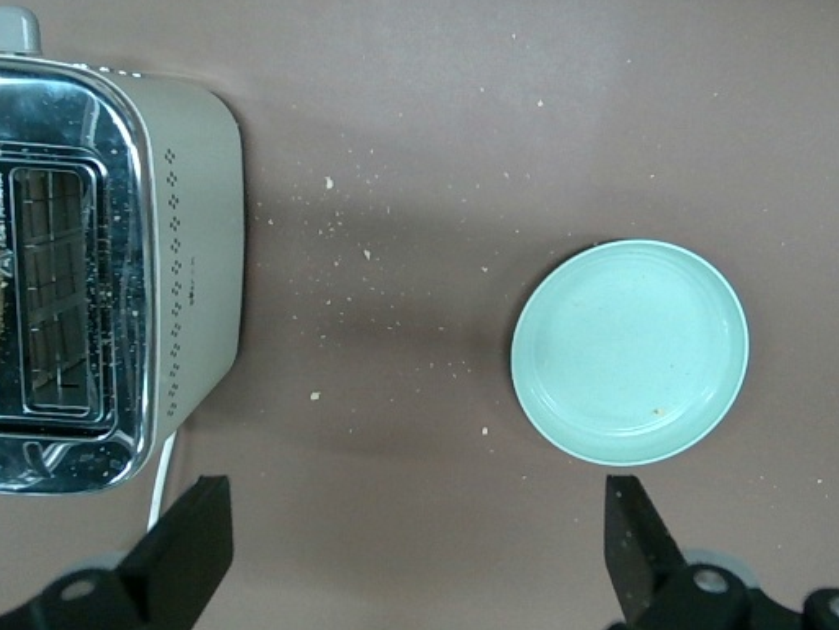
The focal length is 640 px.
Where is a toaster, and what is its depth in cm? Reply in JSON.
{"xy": [107, 172], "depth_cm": 32.9}
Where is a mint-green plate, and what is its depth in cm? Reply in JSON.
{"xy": [630, 341], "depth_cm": 54.1}
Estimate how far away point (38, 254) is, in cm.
35.2
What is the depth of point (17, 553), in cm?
57.5
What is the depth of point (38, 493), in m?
0.36
